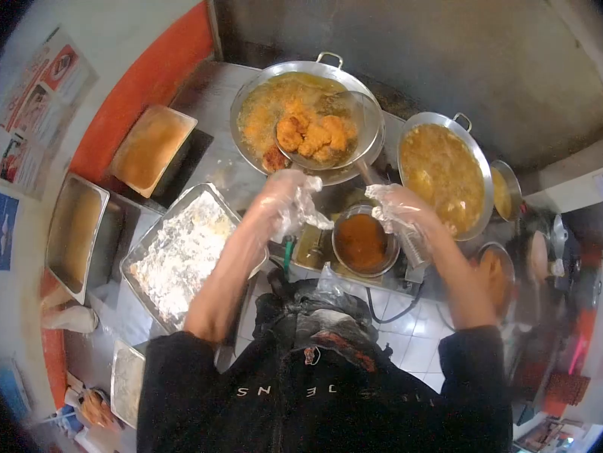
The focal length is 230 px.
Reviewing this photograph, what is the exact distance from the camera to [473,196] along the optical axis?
2.309ft

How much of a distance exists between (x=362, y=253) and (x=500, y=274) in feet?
2.533

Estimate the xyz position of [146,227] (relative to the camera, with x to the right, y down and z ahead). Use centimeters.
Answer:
(-43.8, 0.5, 54.9)

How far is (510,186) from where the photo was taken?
93.1 cm

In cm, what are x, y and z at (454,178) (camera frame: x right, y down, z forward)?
(55.7, -17.4, 70.1)

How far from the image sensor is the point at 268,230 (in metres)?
0.333

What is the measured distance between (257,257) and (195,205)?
0.365 metres

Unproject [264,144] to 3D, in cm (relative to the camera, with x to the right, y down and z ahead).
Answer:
(-10.7, -23.3, 62.8)

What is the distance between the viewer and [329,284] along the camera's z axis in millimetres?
545

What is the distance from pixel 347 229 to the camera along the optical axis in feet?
2.663

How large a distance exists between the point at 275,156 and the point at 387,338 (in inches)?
59.86

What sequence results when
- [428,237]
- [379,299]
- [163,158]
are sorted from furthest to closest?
[379,299] > [163,158] > [428,237]

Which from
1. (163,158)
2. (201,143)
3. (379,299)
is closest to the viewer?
(163,158)

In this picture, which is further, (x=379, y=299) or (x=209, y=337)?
(x=379, y=299)

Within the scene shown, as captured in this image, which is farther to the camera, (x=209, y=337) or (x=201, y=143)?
(x=201, y=143)

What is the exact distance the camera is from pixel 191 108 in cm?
86.0

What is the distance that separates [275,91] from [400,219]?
1.915 ft

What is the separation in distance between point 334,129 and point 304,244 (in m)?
0.485

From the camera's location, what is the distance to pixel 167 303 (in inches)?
21.68

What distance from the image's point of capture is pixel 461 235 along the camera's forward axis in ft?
2.234

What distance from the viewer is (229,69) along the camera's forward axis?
34.83 inches

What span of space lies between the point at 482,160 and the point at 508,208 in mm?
556
